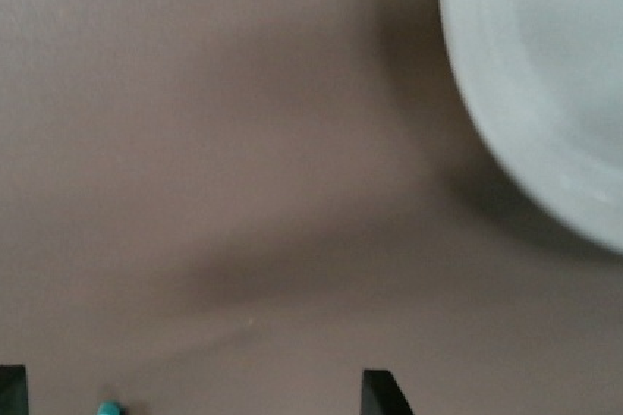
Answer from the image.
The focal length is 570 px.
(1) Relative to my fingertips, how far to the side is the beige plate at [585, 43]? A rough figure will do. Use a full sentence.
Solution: Compared with the fingertips, the beige plate at [585, 43] sits off to the side by 12 cm right.
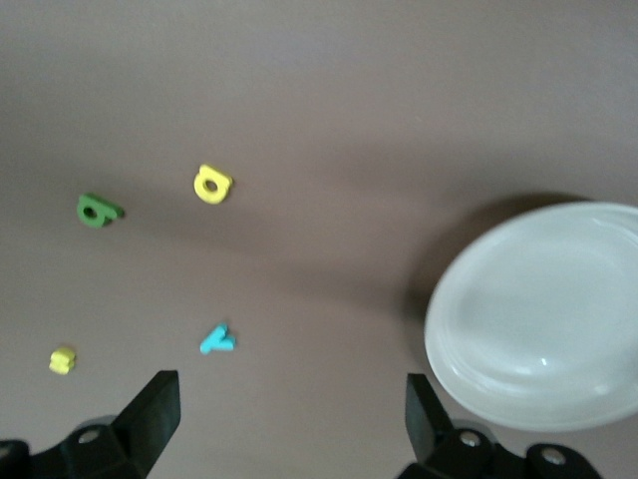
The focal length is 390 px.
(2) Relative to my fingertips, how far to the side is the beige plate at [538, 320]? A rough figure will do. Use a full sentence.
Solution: Compared with the fingertips, the beige plate at [538, 320] sits off to the side by 19 cm right.
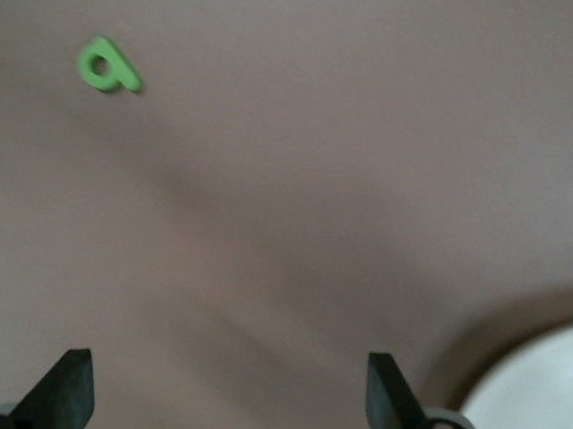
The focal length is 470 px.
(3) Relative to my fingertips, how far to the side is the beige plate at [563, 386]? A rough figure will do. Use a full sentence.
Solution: Compared with the fingertips, the beige plate at [563, 386] sits off to the side by 19 cm right.
